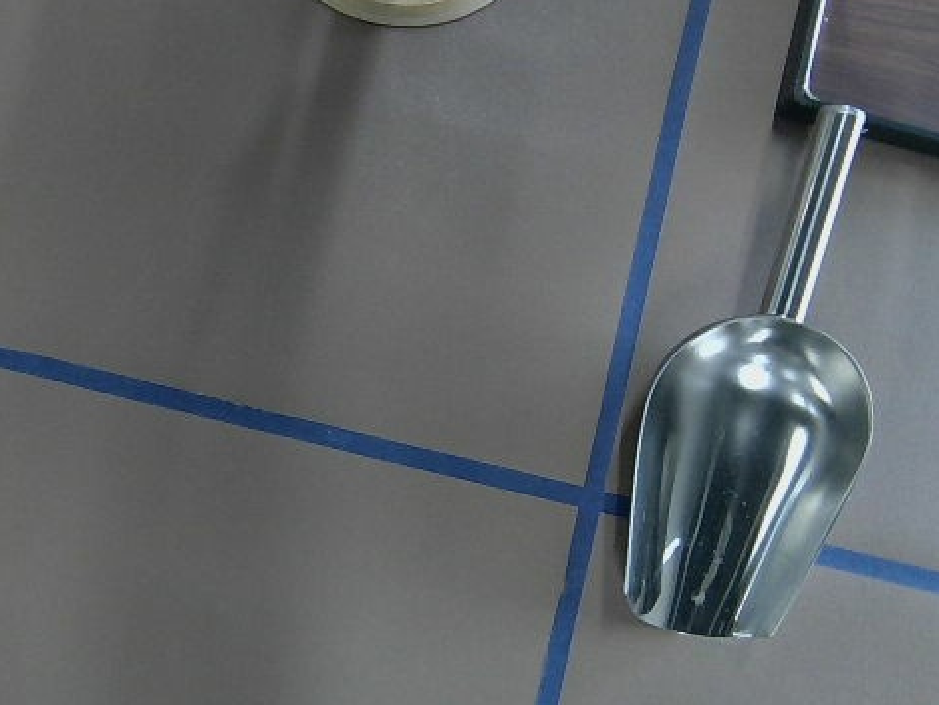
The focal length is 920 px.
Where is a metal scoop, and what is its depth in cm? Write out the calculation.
Position in the image: (757, 427)
Opposite edges: (688, 339), (870, 415)
Span in pixels = √((870 − 688)² + (415 − 339)²) = 197 px
Actual span ≈ 8.5 cm
Depth = focal length × actual span ÷ span in pixels = 920 × 8.5 ÷ 197 = 39.7 cm
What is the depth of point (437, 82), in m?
0.444
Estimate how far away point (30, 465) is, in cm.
42.0
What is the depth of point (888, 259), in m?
0.447
